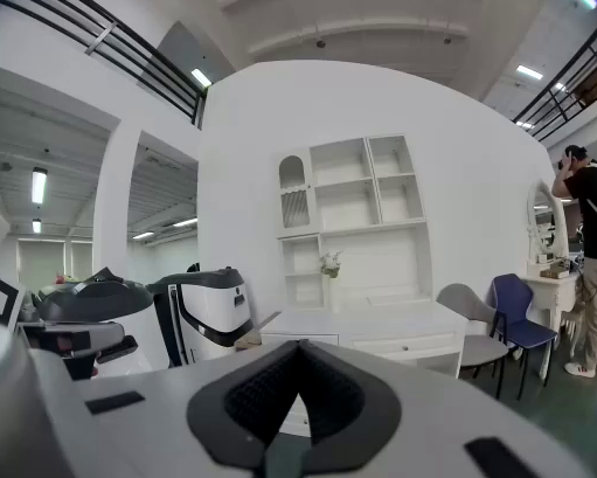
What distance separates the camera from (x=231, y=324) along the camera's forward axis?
1.034 metres

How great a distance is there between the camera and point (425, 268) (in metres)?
1.043

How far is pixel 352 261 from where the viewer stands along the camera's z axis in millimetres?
1320

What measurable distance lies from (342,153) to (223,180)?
117.2 centimetres

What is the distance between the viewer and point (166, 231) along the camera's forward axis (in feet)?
13.865

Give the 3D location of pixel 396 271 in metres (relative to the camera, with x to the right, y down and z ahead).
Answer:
(0.746, 0.238, 1.226)

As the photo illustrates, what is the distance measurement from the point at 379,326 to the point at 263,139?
5.920 feet

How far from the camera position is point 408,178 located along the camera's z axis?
1.093 m

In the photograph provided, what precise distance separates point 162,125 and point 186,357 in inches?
83.49

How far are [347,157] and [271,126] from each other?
2.733 ft

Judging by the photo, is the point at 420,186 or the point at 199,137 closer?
the point at 420,186

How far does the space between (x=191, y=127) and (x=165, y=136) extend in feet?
1.510

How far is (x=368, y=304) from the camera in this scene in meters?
1.084

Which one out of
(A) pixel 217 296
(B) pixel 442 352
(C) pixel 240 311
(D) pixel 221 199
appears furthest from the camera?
(D) pixel 221 199

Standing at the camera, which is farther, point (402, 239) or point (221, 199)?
point (221, 199)

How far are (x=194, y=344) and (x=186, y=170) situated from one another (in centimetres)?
207.8

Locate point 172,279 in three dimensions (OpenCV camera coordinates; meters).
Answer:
(-0.831, 0.254, 0.997)

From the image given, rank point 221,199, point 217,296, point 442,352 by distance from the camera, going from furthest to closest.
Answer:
point 221,199
point 217,296
point 442,352

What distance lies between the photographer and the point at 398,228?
1.202m

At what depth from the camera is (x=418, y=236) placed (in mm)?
1128

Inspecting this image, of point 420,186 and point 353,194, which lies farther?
point 353,194

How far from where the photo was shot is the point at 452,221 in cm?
114.0

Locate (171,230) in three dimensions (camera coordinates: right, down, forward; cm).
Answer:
(-343.8, -28.0, 419.8)
